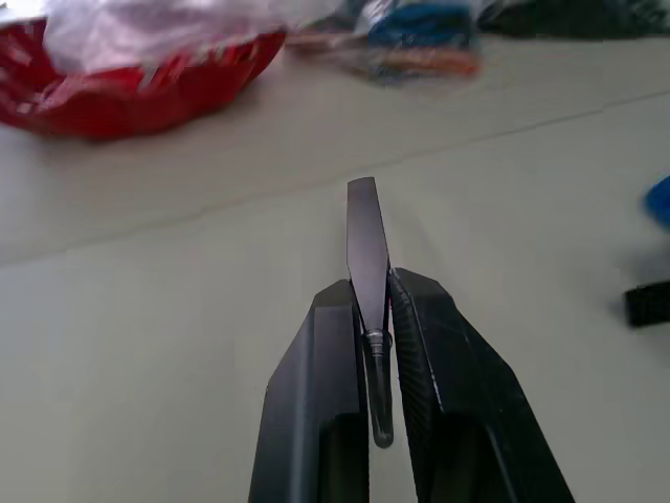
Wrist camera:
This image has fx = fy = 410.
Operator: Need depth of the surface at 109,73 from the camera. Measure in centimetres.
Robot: 24.5 centimeters
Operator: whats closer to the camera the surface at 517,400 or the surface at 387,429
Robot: the surface at 517,400
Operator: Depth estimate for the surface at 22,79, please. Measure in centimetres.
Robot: 26.2 centimeters
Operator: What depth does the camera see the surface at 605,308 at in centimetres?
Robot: 14.2 centimeters
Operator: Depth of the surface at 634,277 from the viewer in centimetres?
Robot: 15.0 centimeters
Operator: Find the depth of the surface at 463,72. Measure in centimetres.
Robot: 29.6 centimeters
